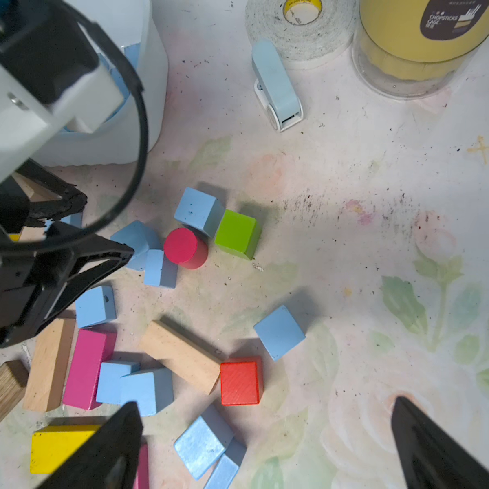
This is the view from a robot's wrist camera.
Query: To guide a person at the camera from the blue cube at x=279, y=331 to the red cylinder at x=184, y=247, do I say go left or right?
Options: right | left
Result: left
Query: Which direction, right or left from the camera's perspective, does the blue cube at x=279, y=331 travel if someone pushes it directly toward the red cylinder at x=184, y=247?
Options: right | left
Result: left
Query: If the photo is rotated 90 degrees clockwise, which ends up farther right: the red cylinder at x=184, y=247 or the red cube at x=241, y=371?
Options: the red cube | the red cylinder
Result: the red cylinder
